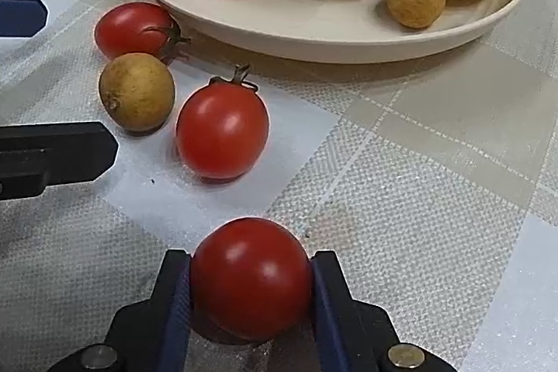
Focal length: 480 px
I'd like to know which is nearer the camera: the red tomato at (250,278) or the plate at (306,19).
red tomato
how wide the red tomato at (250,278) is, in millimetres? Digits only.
30
